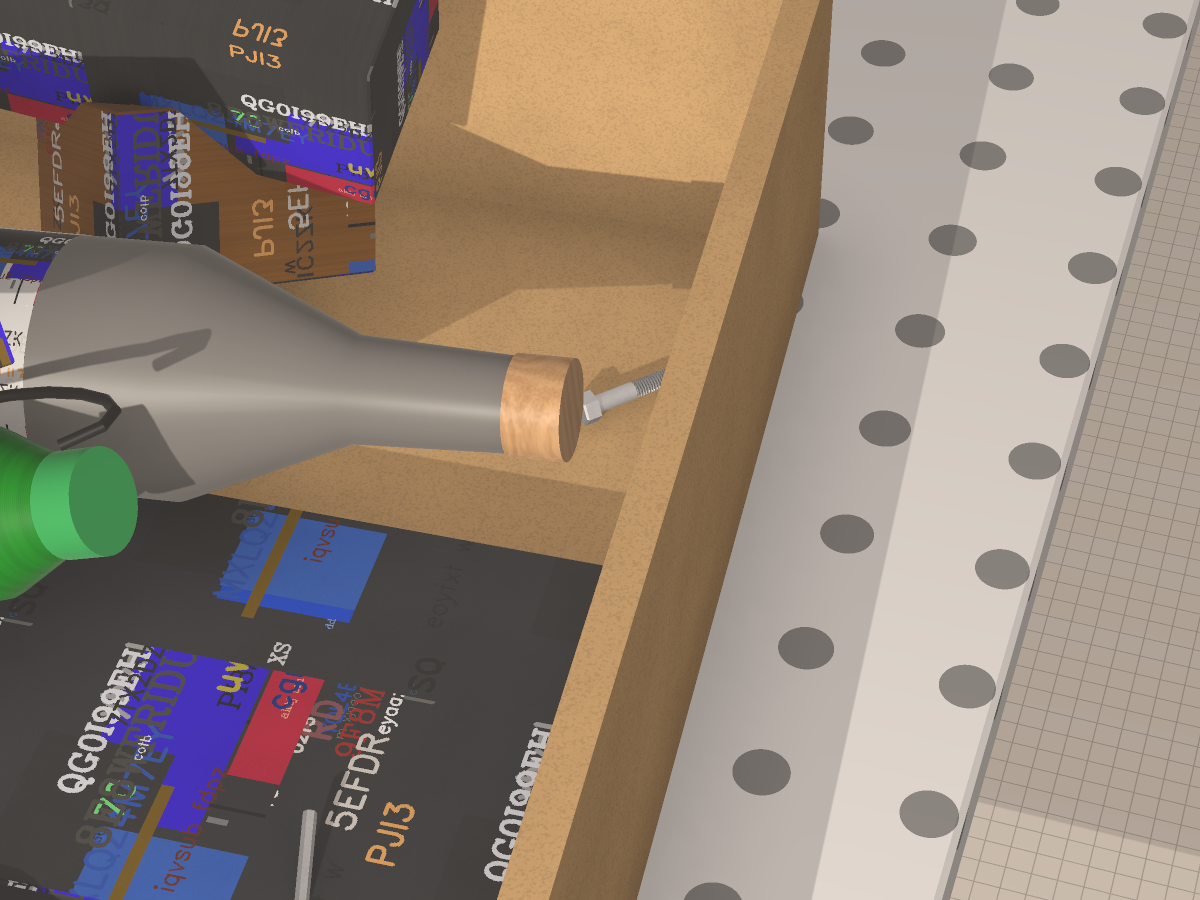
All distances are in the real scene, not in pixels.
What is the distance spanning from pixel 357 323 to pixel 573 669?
0.288m

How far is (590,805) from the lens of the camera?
24.45 inches

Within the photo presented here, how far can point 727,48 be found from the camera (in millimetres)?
866

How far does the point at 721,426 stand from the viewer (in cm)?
74.8

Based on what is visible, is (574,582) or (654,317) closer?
(574,582)

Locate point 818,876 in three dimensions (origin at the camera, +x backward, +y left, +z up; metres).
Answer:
(-0.733, -0.060, -0.118)

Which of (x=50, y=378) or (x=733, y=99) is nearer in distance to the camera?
(x=50, y=378)

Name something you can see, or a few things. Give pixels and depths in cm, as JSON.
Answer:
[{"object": "bottle", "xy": [245, 369], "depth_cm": 74.9}]

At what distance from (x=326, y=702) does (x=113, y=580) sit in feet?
0.267

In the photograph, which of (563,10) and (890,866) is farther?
(563,10)

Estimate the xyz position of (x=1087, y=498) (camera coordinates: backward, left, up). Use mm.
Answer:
(-1771, -326, -32)

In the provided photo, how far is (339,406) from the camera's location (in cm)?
75.5

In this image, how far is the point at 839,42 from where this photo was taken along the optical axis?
1.006 m

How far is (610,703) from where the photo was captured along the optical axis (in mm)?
627

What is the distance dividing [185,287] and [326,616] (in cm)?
10.4

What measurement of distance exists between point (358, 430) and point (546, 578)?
72 mm

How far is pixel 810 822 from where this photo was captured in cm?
74.6

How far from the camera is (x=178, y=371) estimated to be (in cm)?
74.5
